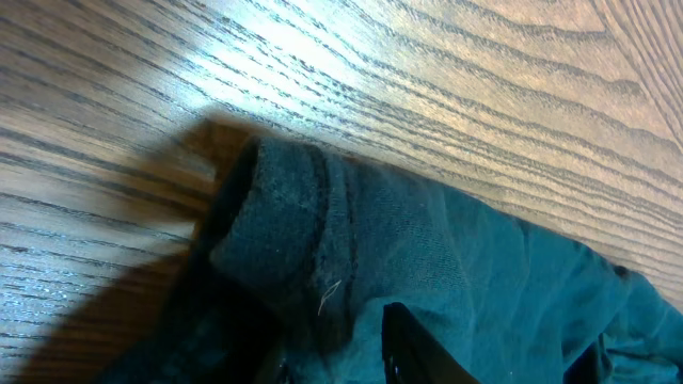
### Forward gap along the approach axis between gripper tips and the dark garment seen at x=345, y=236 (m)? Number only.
0.018

